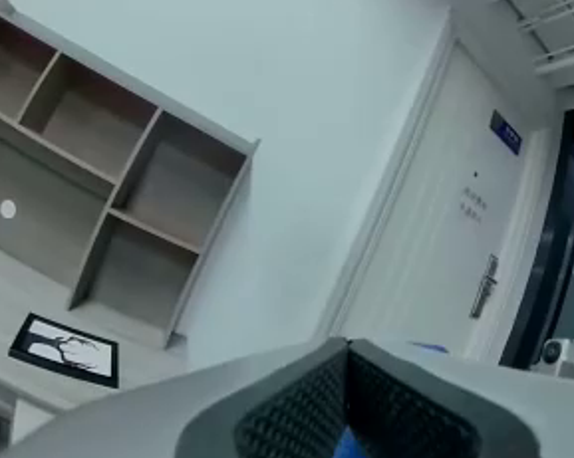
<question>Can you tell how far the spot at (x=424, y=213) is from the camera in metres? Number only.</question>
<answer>1.162</answer>
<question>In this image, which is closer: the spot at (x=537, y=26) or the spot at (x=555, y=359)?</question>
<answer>spot at (x=555, y=359)</answer>
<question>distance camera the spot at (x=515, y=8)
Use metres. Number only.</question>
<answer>1.210</answer>
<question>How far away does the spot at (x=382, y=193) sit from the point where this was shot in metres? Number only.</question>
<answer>1.032</answer>
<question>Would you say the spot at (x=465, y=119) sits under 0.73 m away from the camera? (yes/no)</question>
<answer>no</answer>
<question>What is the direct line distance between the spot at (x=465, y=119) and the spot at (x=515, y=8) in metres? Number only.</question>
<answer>0.990</answer>
